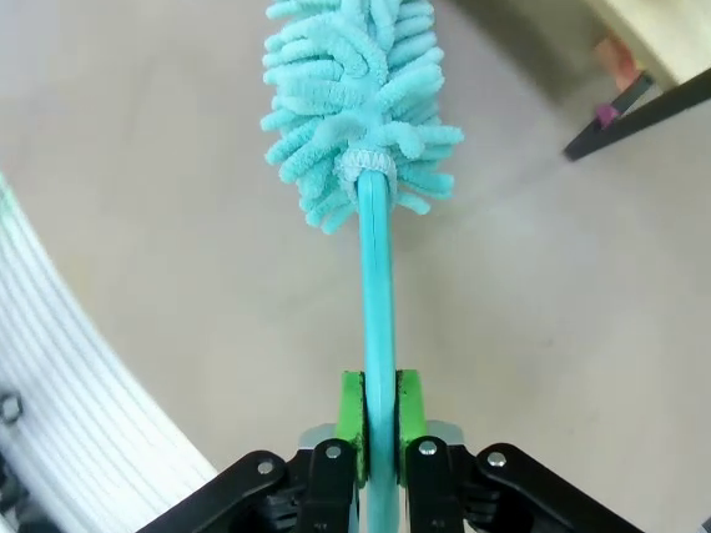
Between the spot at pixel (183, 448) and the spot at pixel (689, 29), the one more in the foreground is the spot at pixel (689, 29).
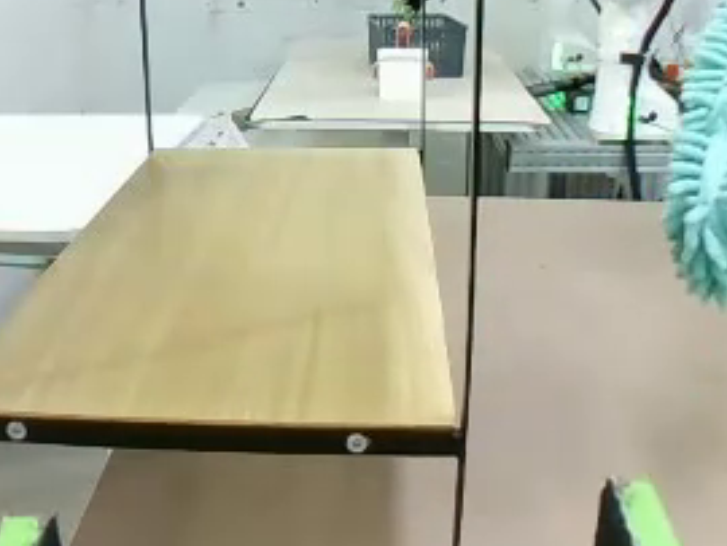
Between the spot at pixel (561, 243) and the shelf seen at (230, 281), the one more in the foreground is the shelf seen at (230, 281).
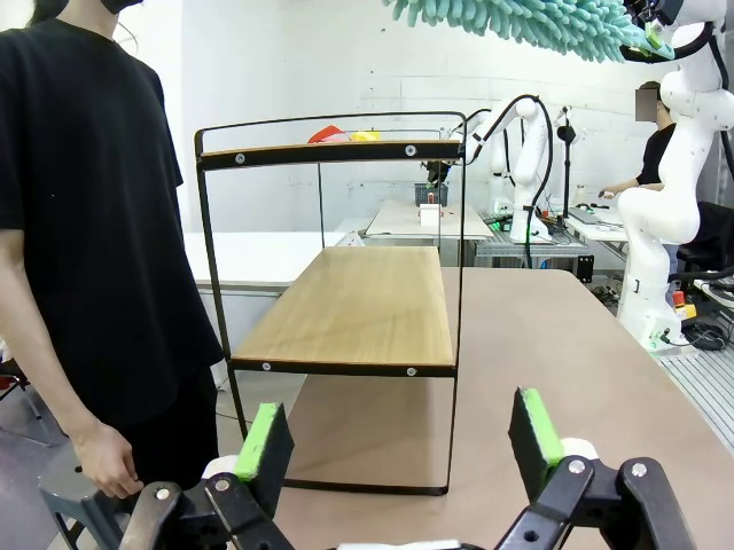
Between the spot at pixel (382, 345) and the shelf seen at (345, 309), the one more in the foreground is the spot at pixel (382, 345).
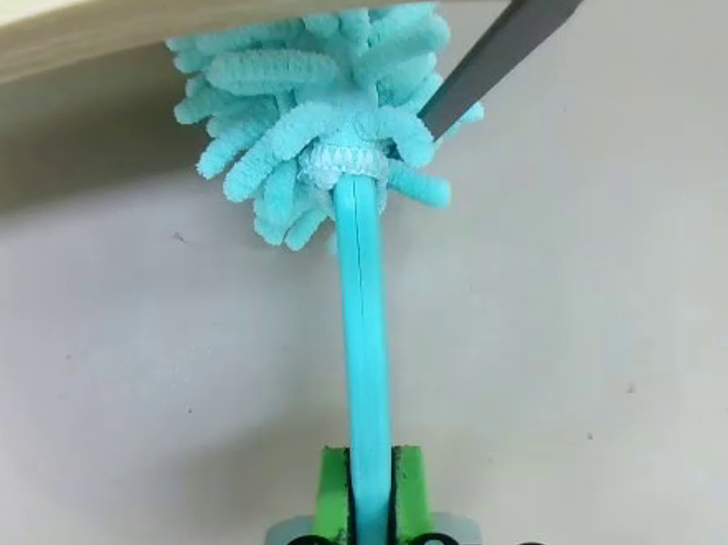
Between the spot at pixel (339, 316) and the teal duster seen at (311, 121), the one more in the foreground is the teal duster seen at (311, 121).
